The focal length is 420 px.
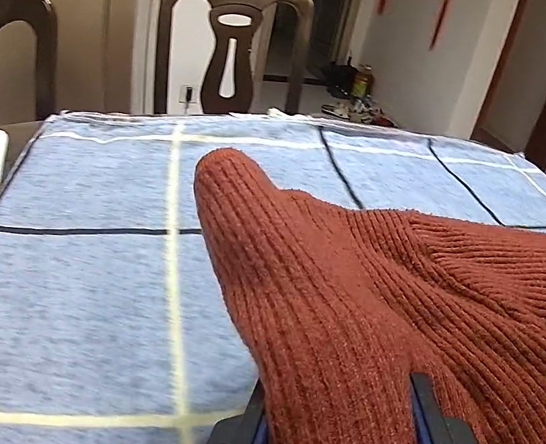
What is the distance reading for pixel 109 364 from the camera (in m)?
0.209

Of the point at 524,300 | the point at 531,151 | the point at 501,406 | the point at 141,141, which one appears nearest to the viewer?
the point at 501,406

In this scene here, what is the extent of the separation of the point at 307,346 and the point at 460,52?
2.544 m

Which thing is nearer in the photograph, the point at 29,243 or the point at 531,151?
the point at 29,243

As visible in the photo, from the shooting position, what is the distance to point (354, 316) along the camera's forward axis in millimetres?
108

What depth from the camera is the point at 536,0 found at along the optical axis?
2316 mm

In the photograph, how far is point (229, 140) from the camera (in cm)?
44.7

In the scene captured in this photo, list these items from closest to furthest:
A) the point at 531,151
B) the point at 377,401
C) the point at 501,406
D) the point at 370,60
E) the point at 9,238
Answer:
the point at 377,401
the point at 501,406
the point at 9,238
the point at 531,151
the point at 370,60

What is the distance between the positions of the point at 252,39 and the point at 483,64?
1.711m

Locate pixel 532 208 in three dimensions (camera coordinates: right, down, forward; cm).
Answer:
(32.3, -2.5, 44.9)

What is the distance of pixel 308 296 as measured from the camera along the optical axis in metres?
0.111

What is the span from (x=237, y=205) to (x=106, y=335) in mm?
136

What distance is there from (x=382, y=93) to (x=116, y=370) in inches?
124.01

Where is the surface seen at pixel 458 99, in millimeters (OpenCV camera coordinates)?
(1054, -751, 2197)

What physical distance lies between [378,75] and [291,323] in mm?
3302

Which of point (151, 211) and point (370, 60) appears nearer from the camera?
point (151, 211)

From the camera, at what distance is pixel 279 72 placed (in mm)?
3616

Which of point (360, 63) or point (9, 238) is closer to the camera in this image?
point (9, 238)

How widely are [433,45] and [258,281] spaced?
2.753 m

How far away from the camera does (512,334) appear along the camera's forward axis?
13.0 cm

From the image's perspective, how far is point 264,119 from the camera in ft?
1.570

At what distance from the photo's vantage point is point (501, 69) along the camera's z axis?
6.868 feet

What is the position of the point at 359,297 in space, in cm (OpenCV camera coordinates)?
(2.5, 2.2, 11.7)
